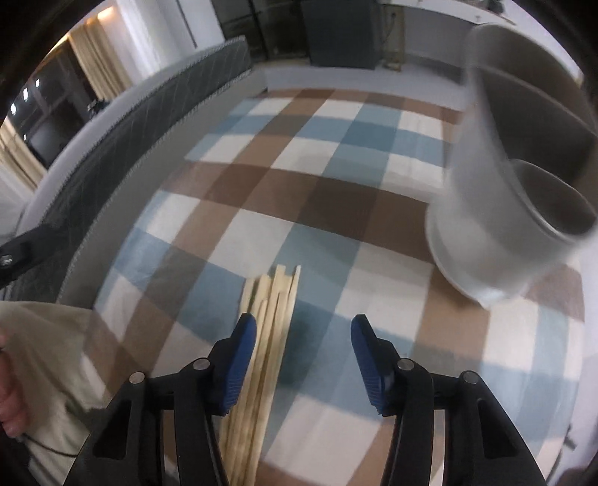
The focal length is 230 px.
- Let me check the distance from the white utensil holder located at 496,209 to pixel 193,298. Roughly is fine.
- Straight line: 23 centimeters.
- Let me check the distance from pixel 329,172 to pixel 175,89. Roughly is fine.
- Straight line: 74 centimeters.
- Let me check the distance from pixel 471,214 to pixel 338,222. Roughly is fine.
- Straight line: 12 centimeters.
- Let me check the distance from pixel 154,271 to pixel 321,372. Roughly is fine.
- Straight line: 20 centimeters.
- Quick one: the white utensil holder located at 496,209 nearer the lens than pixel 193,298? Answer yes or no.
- yes
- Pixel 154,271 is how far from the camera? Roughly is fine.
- Its depth is about 21 centimeters.
